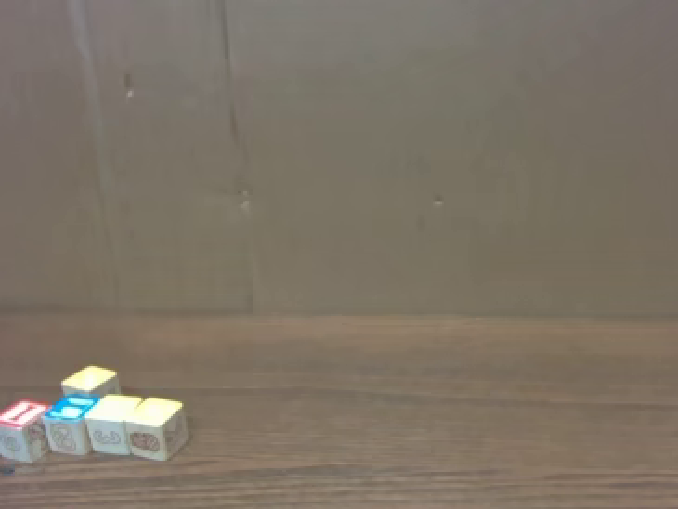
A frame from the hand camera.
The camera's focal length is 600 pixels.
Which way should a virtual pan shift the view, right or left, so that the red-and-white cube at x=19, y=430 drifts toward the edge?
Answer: right
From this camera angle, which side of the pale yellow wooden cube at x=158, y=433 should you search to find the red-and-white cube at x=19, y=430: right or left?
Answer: left
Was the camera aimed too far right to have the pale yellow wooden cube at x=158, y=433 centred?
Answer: yes
